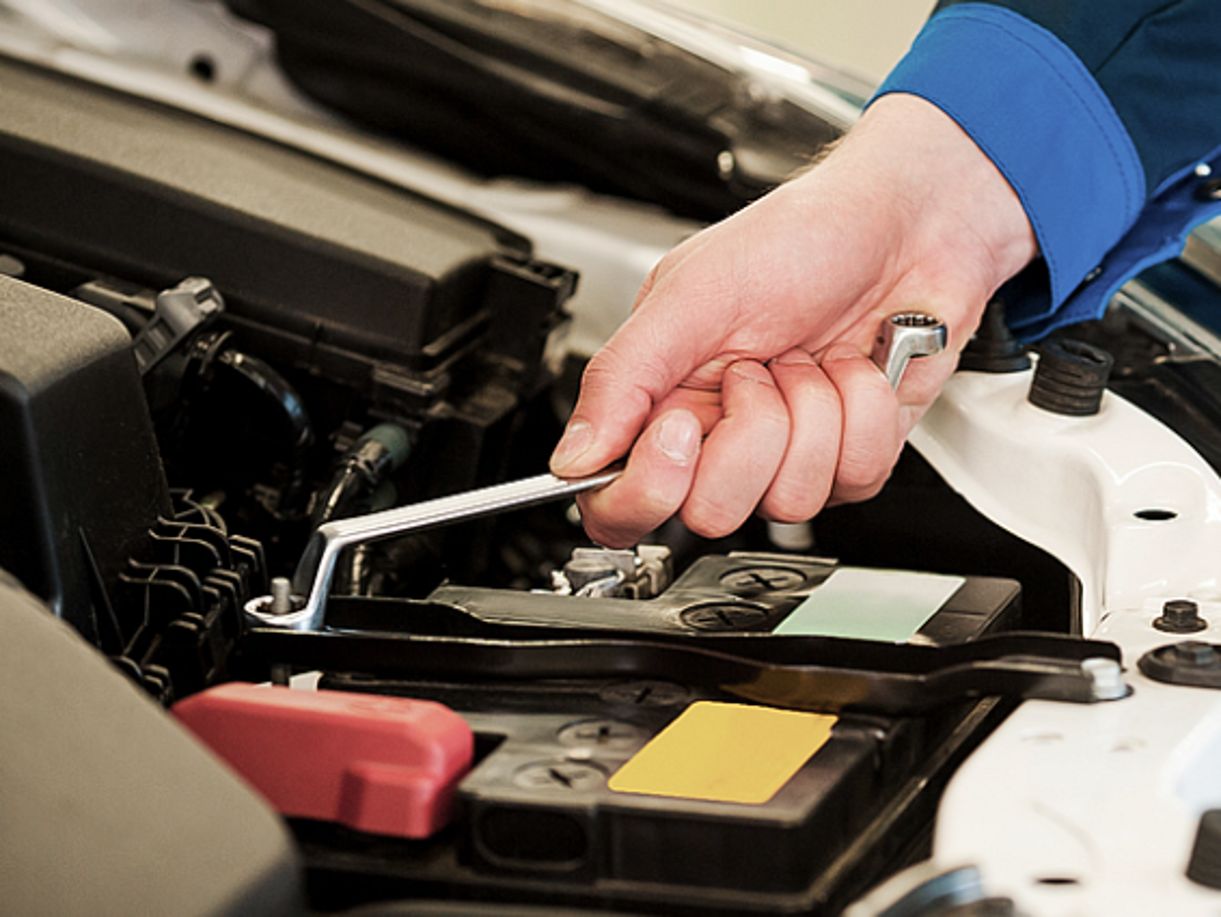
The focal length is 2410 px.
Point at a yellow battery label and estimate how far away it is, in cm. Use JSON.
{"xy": [725, 754], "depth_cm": 70.7}
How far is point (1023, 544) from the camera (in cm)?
99.0
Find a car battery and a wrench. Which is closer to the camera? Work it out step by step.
Car battery: pixel (674, 762), depth ≈ 70.2 cm
Wrench: pixel (499, 499), depth ≈ 86.2 cm
Depths: 70.2 < 86.2
Closer: car battery
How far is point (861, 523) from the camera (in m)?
1.04
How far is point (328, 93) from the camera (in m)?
1.28
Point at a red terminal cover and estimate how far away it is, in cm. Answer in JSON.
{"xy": [339, 754], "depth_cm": 69.4}
